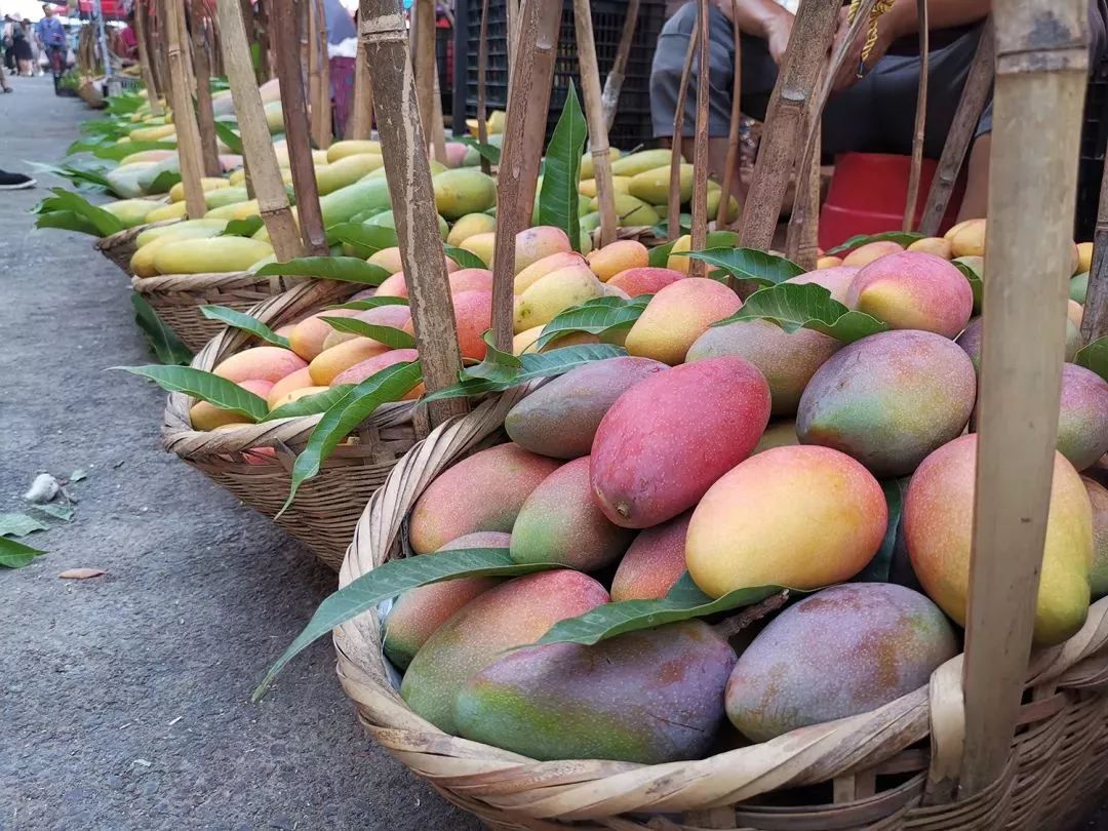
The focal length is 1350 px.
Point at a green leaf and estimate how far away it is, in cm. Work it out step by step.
Location: (395, 586)
Endpoints: (254, 690), (556, 564)
Apparent size = √((556 − 254)² + (690 − 564)²) = 327 px
Physical size ≈ 16.1 cm
Depth = focal length × physical size ÷ apparent size = 1350 × 16.1 ÷ 327 = 66.5 cm
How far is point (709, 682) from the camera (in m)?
0.614
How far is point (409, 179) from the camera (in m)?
0.773
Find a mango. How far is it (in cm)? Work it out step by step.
Location: (603, 698)
Endpoints: (454, 714), (724, 682)
Apparent size = √((724 − 454)² + (714 − 682)²) = 272 px
Physical size ≈ 12.4 cm
Depth = focal length × physical size ÷ apparent size = 1350 × 12.4 ÷ 272 = 61.5 cm
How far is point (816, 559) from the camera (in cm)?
63.0
